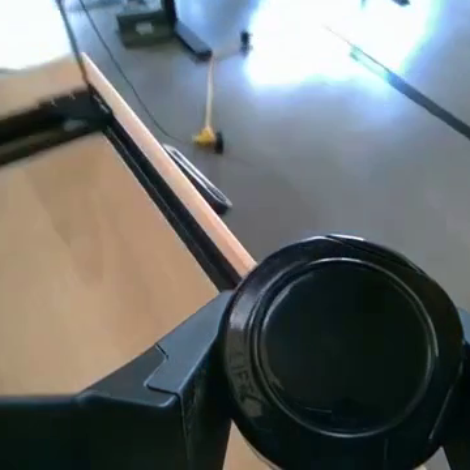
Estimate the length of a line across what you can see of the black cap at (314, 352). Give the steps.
Actual size ≈ 4.3 cm
Edge pixels: (221, 352), (462, 352)
Size in pixels = 462 − 221 = 241 px
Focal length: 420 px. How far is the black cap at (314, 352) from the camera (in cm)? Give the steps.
Depth = focal length × actual size ÷ size in pixels = 420 × 4.3 ÷ 241 = 7.5 cm
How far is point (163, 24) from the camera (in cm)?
208.4
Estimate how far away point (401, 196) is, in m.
1.535
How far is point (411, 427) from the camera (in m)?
0.071
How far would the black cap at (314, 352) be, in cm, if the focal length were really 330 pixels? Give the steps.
Depth = focal length × actual size ÷ size in pixels = 330 × 4.3 ÷ 241 = 5.9 cm
